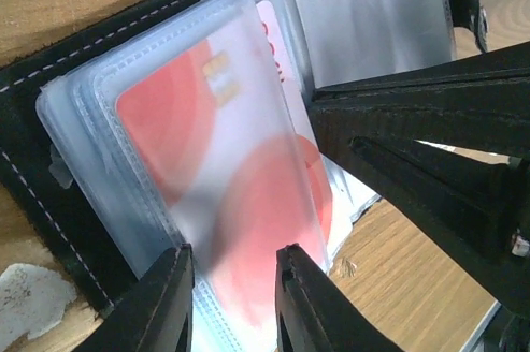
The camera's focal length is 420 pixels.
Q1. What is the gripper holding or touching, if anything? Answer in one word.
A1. Unclear

Q2. Estimate the distance from the fingertips to the red-and-white credit card at x=211, y=150. Use centimeters. Roughly is fine.
A2. 3cm

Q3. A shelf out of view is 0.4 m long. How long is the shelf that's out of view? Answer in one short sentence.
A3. The shelf is 0.4 m long.

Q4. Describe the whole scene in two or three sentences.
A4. A black gripper is seen close up over a wooden surface. Below it is an open black-edged holder with clear plastic sleeves, and a red-and-white card with a chip sits in one of them. A whitish patch shows on the wood at the lower left.

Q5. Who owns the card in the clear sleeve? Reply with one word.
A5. Unknown

